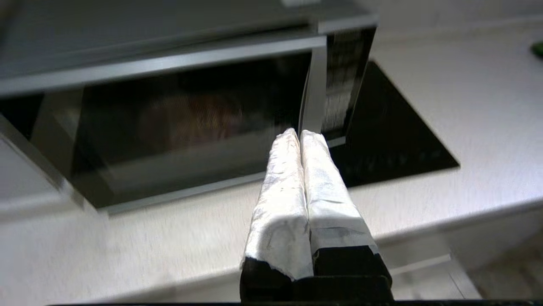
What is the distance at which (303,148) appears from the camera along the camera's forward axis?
10.9 cm

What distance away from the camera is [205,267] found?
43.7 cm

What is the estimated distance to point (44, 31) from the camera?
32.5 centimetres

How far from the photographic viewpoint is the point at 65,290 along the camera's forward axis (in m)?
0.413

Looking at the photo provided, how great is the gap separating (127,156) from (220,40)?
217mm

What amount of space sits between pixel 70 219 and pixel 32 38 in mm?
310

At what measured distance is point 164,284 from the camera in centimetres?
42.1

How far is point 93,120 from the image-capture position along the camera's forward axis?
34.4cm

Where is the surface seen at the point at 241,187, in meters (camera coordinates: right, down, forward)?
(-0.058, 0.059, 0.529)

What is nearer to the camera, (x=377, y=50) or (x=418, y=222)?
(x=418, y=222)

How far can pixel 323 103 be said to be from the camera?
0.449 meters

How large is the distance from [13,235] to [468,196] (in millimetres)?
813

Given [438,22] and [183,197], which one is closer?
[183,197]

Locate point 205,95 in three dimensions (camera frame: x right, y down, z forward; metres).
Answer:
(-0.091, -0.084, 0.379)

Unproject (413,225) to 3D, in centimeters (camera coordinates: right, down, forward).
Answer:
(24.8, 12.0, 47.9)

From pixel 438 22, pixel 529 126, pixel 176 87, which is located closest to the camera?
pixel 176 87

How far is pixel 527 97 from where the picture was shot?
0.720 meters

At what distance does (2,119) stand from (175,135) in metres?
0.188

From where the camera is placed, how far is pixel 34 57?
0.948 feet

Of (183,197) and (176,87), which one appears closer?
(176,87)

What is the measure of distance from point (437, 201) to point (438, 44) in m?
0.601

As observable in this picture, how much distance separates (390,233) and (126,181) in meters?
0.448

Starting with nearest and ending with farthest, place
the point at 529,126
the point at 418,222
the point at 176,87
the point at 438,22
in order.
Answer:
the point at 176,87 < the point at 418,222 < the point at 529,126 < the point at 438,22
